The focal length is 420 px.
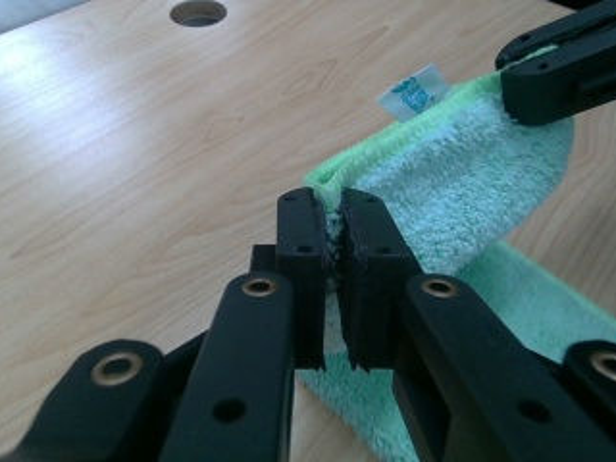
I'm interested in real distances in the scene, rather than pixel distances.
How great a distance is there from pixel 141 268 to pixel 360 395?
121 mm

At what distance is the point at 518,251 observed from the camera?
223 mm

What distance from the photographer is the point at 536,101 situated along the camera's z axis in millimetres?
127

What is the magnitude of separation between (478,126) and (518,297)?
114mm

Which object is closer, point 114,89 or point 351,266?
point 351,266

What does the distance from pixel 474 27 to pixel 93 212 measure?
0.34 m

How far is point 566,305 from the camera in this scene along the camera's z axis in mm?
203

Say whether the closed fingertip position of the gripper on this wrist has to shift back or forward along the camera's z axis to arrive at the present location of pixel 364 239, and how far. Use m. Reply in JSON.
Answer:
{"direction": "back", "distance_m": 0.028}

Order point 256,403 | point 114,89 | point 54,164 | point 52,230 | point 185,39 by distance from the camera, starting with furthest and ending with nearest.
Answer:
point 185,39, point 114,89, point 54,164, point 52,230, point 256,403

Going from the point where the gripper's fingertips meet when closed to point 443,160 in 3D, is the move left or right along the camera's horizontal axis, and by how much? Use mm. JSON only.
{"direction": "right", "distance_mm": 30}

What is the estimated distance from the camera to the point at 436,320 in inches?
2.53

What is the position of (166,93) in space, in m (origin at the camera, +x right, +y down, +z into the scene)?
(-0.099, -0.096, 0.288)

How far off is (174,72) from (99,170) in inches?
4.09

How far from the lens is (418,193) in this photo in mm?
113

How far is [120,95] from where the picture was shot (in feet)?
0.94

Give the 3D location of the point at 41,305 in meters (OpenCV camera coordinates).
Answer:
(-0.126, 0.035, 0.191)

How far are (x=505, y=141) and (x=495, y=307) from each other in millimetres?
99

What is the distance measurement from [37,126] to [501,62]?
0.27 metres

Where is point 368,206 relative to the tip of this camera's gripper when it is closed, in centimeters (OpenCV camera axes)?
(0.7, -1.2, -1.4)

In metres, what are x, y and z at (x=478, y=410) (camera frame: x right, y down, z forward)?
(0.020, 0.021, 0.050)

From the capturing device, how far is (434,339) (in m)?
0.06

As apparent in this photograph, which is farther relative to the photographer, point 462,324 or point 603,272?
point 603,272

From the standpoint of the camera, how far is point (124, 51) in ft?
1.04

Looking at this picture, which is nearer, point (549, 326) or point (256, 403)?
point (256, 403)

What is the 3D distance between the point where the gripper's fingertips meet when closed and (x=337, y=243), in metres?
0.01

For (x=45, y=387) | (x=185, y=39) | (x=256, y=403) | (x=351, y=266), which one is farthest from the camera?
(x=185, y=39)

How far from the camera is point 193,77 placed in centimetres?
30.0
